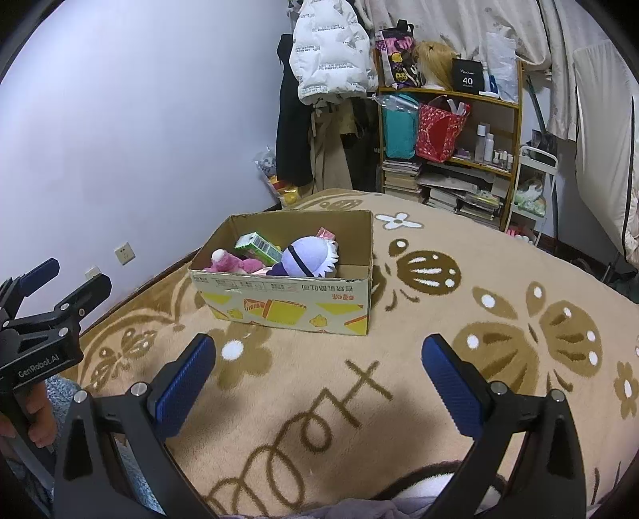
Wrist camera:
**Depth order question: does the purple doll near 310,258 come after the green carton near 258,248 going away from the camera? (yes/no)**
no

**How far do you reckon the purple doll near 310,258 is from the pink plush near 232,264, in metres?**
roughly 0.12 metres

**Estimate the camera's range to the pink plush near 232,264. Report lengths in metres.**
Close to 0.33 metres.

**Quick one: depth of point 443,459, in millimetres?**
Depth: 174 millimetres.

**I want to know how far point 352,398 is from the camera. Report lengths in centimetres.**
It's roughly 26 centimetres from the lens.

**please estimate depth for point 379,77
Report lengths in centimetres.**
Around 90 centimetres.

